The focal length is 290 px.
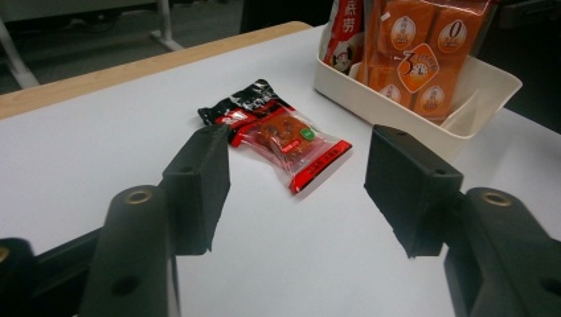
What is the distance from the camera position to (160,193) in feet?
0.25

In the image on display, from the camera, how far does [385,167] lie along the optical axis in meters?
0.10

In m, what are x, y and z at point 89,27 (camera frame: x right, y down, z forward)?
(-1.208, -0.836, 1.808)

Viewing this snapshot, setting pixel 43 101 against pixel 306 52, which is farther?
pixel 306 52

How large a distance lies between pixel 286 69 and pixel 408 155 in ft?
1.34

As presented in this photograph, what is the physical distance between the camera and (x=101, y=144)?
0.956 feet

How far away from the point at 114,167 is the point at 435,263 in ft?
1.03

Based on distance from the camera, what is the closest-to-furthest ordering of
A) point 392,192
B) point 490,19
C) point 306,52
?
point 392,192 → point 490,19 → point 306,52

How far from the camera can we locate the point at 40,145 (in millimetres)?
277

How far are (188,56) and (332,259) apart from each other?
39.0 centimetres

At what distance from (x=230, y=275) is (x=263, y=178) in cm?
10.4

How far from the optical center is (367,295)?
227mm

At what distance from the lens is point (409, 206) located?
0.09 m

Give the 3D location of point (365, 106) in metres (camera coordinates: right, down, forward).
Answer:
(0.114, -0.068, 0.375)

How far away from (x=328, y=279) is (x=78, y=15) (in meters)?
2.21

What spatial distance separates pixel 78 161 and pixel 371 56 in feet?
1.12

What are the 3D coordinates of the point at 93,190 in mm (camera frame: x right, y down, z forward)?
(-164, 29, 252)

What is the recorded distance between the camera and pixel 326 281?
0.752 ft

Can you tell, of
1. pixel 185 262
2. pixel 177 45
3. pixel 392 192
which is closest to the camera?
pixel 392 192

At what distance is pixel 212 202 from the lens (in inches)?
3.50

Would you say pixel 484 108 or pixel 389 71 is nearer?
pixel 389 71

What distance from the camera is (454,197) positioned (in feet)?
0.26

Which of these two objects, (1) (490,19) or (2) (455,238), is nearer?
(2) (455,238)
